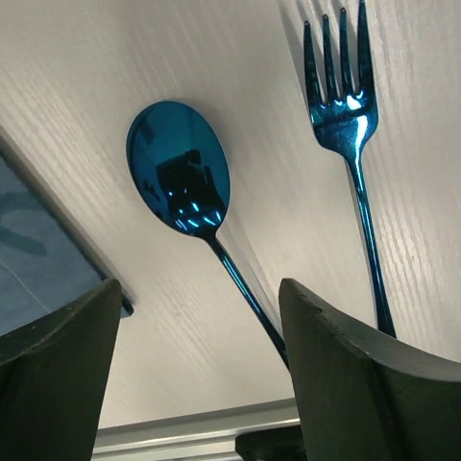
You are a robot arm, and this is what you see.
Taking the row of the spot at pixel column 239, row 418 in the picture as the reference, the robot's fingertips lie above it.
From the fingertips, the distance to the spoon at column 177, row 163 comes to 5 cm.
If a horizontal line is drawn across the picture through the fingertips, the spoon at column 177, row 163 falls above it.
